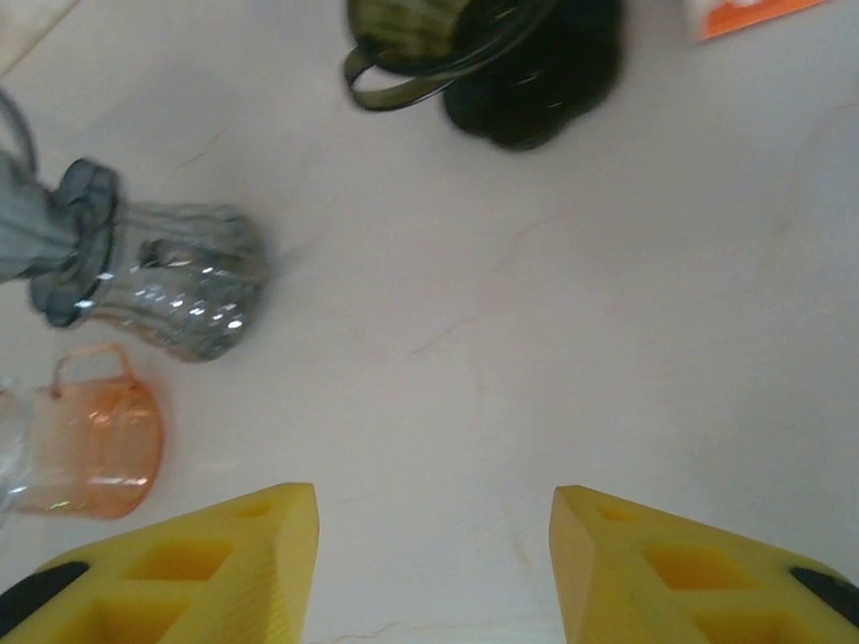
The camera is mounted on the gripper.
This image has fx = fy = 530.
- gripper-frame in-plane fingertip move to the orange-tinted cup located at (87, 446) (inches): 8.8 left and 6.0 down
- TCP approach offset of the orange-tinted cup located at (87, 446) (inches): 7.7
